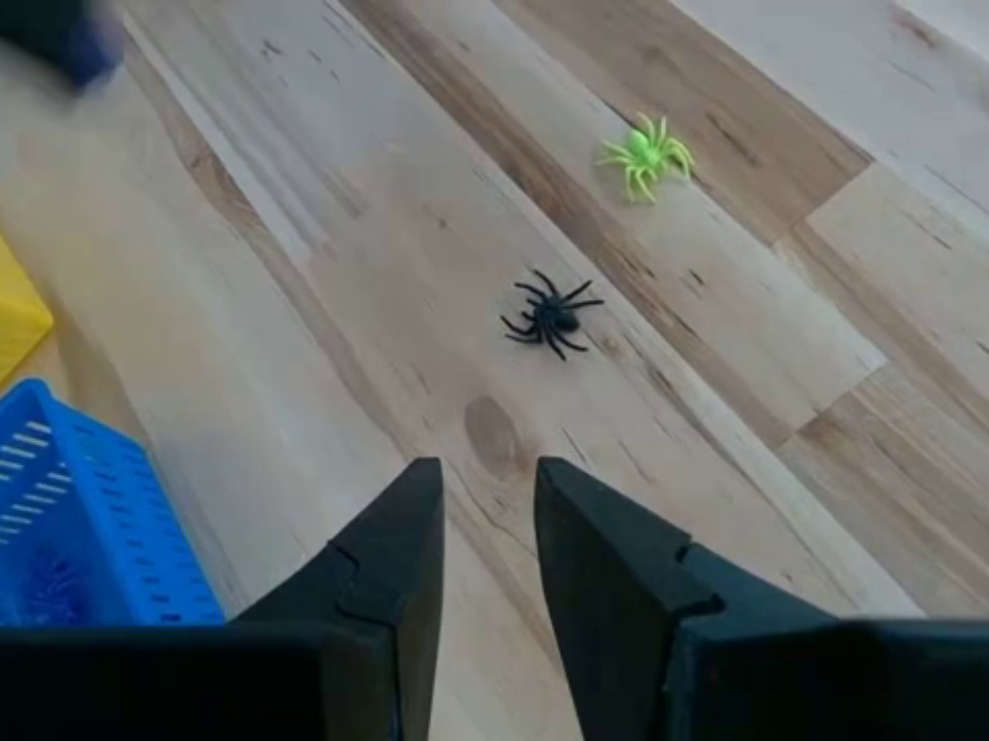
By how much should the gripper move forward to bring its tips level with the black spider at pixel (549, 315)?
The black spider at pixel (549, 315): 13.3 cm.
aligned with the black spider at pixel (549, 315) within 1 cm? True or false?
false
